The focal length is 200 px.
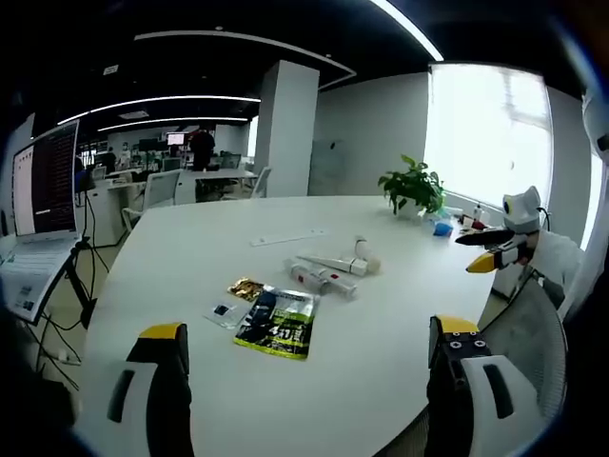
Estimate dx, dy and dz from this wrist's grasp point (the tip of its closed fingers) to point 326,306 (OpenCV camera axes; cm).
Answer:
(3.9, 10.2, 24.9)

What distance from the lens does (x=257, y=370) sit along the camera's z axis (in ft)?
0.731

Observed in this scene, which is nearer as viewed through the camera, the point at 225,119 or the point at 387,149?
the point at 387,149

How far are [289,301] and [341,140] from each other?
3.698m

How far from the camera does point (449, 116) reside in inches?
72.00

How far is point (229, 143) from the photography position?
5.510m

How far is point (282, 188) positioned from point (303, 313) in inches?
119.47

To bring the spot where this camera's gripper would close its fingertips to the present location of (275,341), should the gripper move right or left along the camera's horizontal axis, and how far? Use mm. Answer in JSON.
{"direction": "left", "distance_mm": 49}

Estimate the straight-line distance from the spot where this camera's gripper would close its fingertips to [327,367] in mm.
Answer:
192

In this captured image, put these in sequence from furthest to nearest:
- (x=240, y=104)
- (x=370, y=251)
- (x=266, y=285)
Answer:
(x=240, y=104)
(x=370, y=251)
(x=266, y=285)

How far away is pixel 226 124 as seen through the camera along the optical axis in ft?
17.312

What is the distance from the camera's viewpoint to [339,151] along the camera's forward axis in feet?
11.786

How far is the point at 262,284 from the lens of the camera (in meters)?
0.420

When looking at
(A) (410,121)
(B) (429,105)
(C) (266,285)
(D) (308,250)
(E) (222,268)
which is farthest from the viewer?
(A) (410,121)

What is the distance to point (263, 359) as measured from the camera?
9.57 inches

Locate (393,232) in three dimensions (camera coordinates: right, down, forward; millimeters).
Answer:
(370, 19, 822)

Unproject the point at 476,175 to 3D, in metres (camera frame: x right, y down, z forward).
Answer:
(1.999, -0.626, 1.712)

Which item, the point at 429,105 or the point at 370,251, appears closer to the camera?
the point at 370,251

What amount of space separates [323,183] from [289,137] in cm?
134.1

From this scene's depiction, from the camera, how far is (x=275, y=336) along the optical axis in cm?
28.7

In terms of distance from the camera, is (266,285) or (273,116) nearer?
(266,285)

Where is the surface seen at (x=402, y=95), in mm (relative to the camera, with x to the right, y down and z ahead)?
(1425, -2014, 2328)

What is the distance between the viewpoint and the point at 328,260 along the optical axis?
517mm

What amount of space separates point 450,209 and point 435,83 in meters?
2.025

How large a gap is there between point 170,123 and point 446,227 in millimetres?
6645

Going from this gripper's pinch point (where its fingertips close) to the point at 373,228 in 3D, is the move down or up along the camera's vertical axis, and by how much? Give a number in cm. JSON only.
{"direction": "up", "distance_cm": 5.2}

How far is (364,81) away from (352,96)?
408mm
